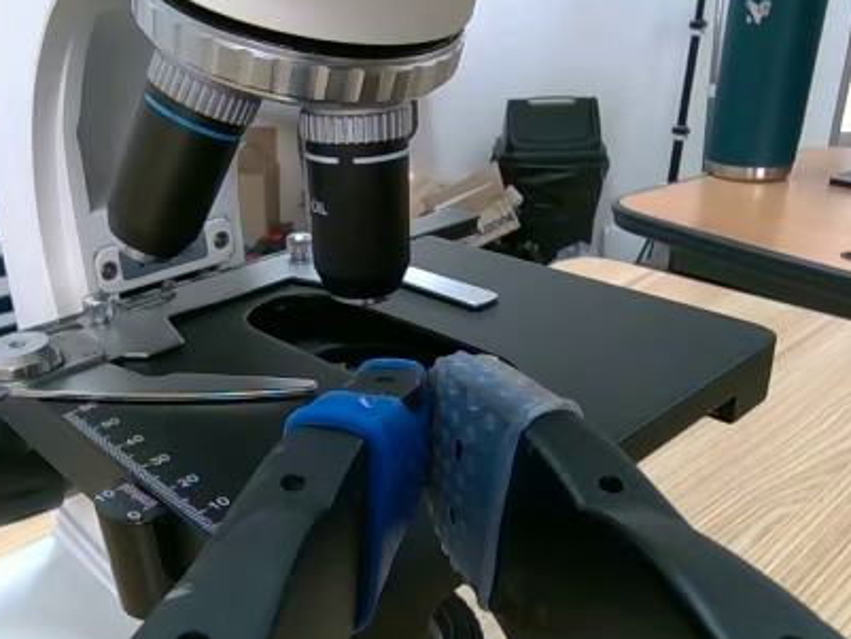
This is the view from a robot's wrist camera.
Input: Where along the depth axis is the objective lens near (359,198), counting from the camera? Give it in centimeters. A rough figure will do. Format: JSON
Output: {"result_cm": 17}
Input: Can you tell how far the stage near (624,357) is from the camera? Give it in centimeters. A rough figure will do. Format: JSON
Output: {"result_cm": 18}
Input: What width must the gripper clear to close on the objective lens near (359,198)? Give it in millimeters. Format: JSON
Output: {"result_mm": 20}
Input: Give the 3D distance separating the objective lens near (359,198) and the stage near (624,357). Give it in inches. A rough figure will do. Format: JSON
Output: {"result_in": 3}
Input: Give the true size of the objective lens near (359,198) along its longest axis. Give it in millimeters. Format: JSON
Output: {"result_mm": 40}
